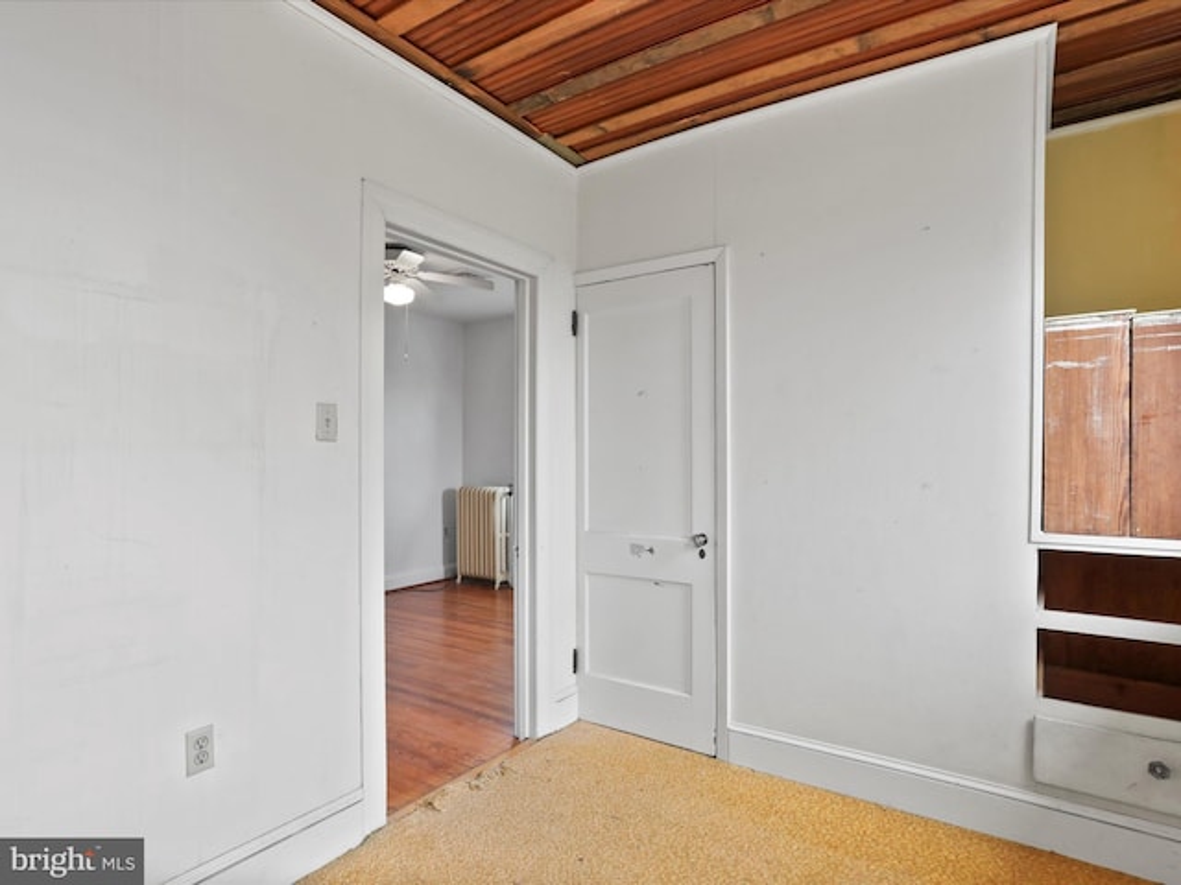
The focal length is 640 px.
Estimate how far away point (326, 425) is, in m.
1.970
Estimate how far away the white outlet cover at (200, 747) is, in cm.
166.5
